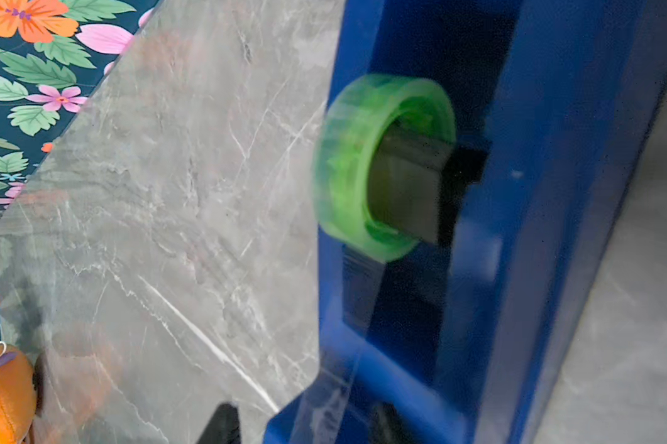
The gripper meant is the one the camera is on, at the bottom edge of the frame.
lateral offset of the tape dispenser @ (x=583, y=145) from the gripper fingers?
Roughly 5.2 cm to the right.
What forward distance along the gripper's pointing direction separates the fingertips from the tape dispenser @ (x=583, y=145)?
Around 1.0 cm to go.
